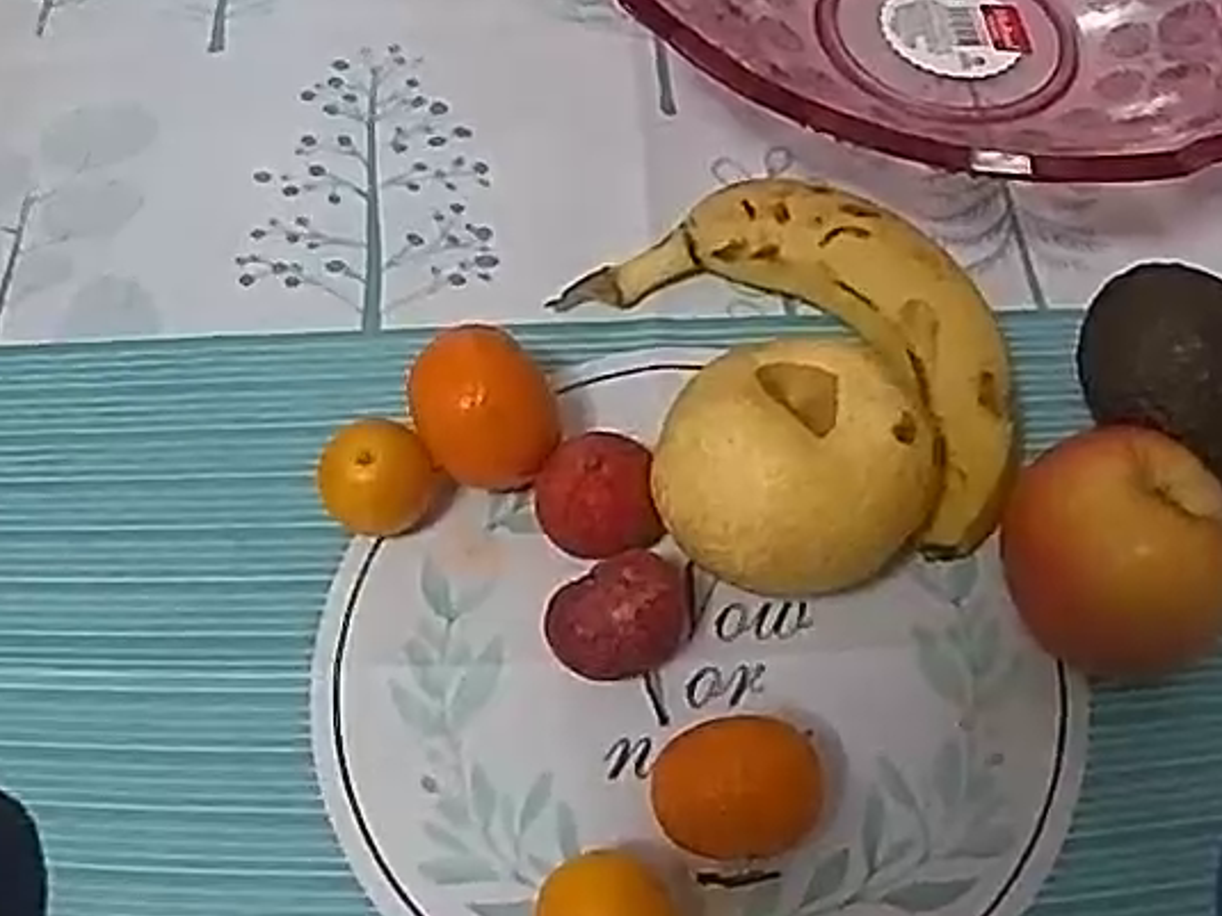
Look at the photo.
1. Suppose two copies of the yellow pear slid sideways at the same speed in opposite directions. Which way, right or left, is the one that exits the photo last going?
left
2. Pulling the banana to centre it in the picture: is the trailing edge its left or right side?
right
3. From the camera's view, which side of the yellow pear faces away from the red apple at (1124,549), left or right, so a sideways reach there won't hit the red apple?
left
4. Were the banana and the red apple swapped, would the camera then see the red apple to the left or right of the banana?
left
